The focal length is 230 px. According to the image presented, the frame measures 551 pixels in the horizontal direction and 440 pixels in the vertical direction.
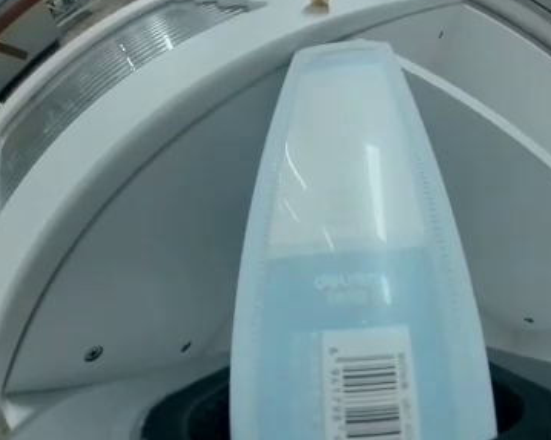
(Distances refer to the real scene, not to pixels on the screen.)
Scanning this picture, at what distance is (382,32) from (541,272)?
280 mm

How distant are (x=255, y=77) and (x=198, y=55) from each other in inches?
1.30

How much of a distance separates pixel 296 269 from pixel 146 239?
0.112m

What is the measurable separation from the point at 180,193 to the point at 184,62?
7.1 cm

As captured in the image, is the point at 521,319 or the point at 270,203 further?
the point at 521,319

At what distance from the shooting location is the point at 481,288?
0.204 meters

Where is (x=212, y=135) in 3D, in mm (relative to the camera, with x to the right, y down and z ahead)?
(-37, -47, 136)

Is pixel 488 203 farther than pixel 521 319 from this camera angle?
No

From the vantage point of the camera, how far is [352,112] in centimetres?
9.4

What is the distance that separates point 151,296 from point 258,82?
0.160 metres

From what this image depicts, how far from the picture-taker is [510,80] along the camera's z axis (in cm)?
21.8

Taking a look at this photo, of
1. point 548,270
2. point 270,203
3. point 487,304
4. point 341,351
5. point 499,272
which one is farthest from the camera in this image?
point 487,304

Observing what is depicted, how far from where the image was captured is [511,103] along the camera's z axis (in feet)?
0.777

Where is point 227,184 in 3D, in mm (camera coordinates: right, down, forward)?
(-34, -25, 171)

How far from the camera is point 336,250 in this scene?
2.54 inches

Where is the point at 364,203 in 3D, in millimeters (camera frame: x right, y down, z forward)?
(27, -6, 69)

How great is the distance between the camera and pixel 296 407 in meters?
0.048

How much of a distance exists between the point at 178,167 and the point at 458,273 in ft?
0.455

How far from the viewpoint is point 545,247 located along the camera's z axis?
10.2 cm

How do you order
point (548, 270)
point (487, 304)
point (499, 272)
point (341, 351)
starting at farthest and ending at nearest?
point (487, 304), point (499, 272), point (548, 270), point (341, 351)

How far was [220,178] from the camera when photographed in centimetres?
16.2

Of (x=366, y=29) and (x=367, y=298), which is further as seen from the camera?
(x=366, y=29)

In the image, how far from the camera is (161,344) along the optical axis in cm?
21.1
